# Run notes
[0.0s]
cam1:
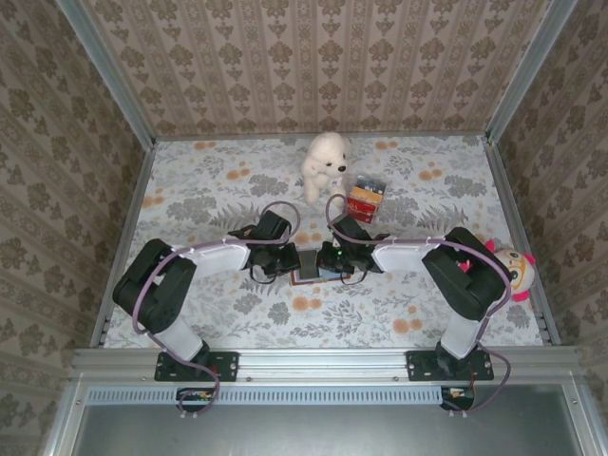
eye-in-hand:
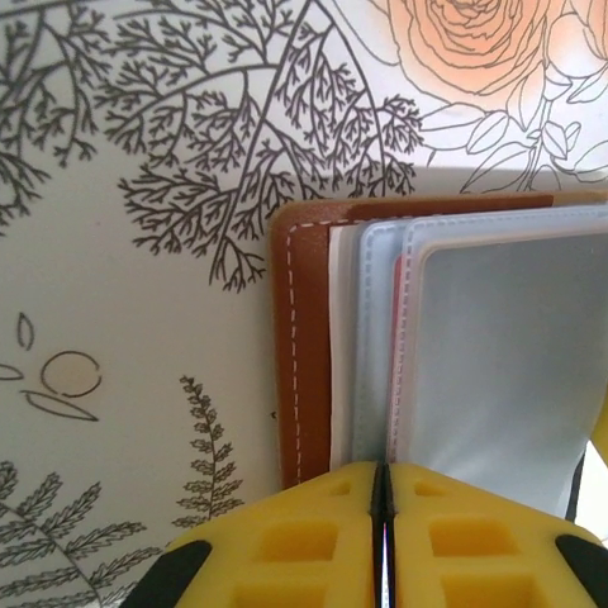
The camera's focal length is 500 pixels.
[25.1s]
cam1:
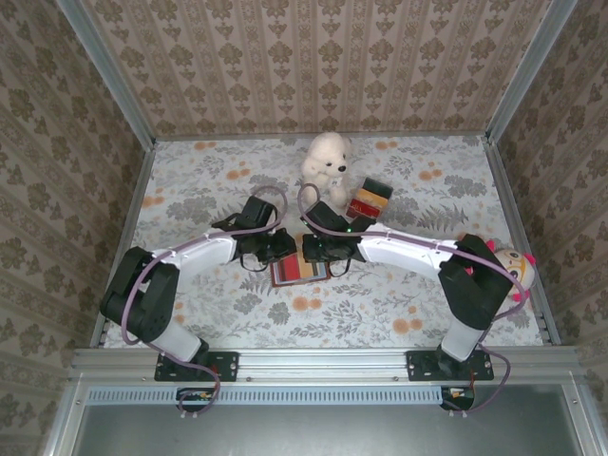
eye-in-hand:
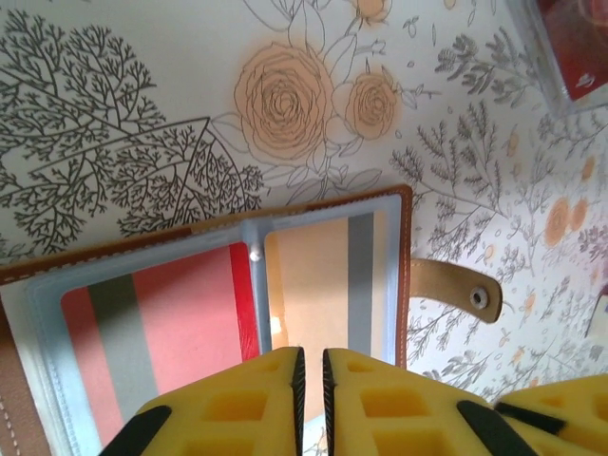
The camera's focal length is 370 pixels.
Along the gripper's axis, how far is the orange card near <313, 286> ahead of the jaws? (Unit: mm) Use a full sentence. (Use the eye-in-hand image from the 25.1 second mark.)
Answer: The remaining forward travel before the fingers are even with the orange card near <313, 286> is 49 millimeters.
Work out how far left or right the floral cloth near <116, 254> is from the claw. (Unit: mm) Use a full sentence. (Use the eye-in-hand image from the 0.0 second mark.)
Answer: To be in line with the floral cloth near <116, 254>, the fingertips should slide 38 millimeters to the left.
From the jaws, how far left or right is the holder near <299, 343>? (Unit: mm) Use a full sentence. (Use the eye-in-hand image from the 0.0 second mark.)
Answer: Lining my fingers up with the holder near <299, 343> takes a sideways move of 14 millimeters to the left.
